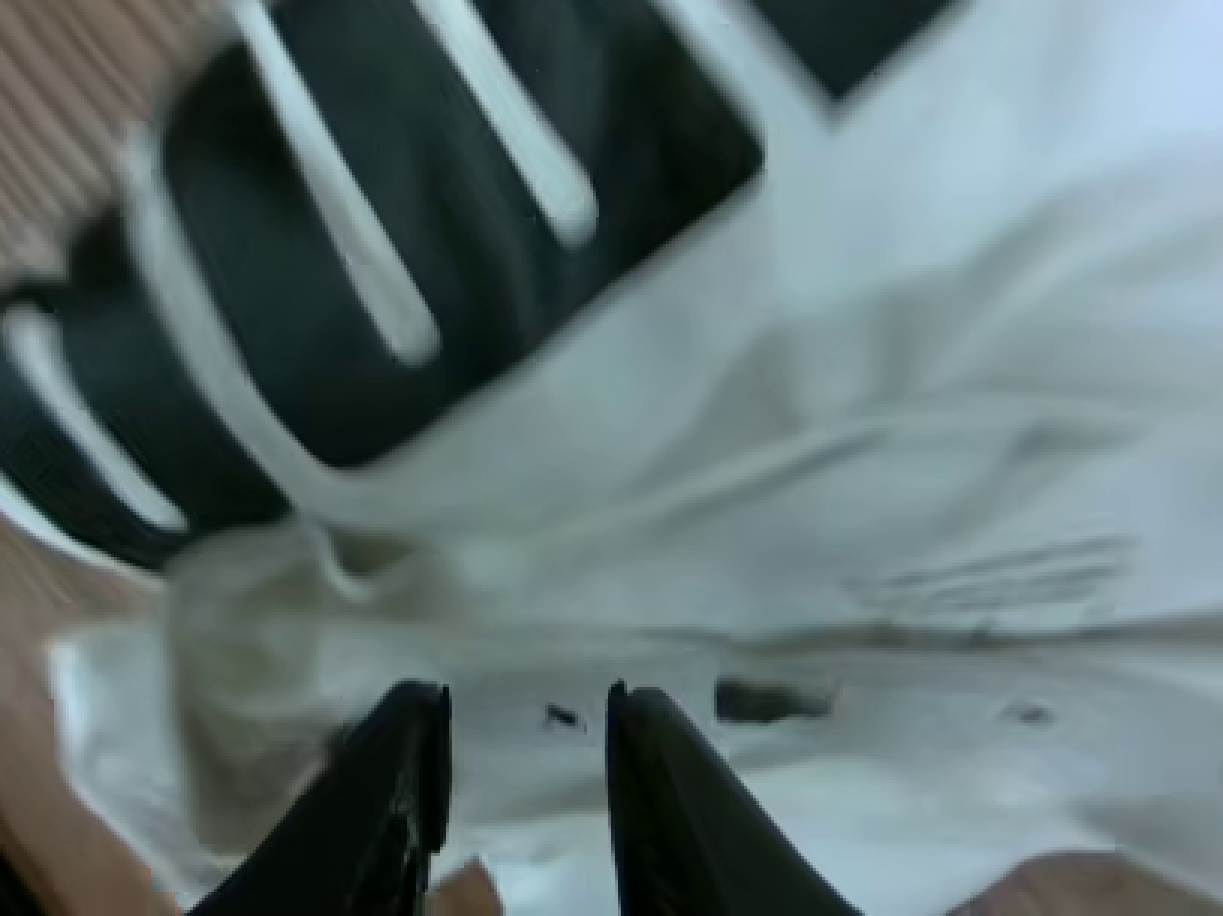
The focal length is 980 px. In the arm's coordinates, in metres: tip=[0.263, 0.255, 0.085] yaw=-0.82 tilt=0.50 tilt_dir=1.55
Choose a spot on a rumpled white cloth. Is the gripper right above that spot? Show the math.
Rumpled white cloth: pixel (1019, 438)
Where the gripper would land: (650, 589)
Gap right in the image ~ 0.047 m
Gap up in the image ~ 0.025 m
Image right, in the arm's axes = (cos(yaw), sin(yaw)) = (cos(-0.82), sin(-0.82)) = (0.682, -0.731)
Image up, in the arm's axes = (-sin(yaw), cos(yaw)) = (0.731, 0.682)
Move = gap right * image right + gap up * image up = 0.047 * (0.682, -0.731) + 0.025 * (0.731, 0.682) = (0.050, -0.017) m
New position = tip + move = (0.263, 0.255) + (0.050, -0.017) = (0.313, 0.238) m
Distance to move = sqrt(0.050**2 + (-0.017)**2) = 0.053 m
Lined up (within 0.02 m)? 0.053 >= 0.02, so no
